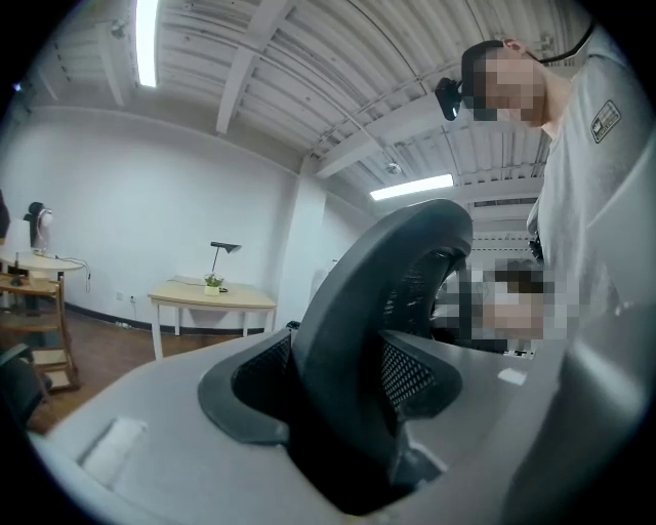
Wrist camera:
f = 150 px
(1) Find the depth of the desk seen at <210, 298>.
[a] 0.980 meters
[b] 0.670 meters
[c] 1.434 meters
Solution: a
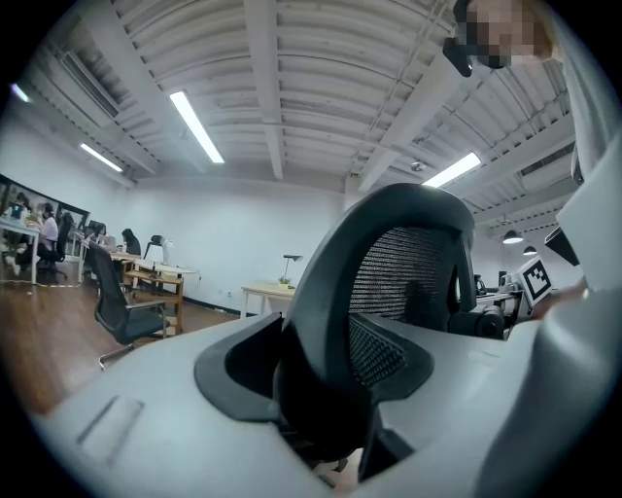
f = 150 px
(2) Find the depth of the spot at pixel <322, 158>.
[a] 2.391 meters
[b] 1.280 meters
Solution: a
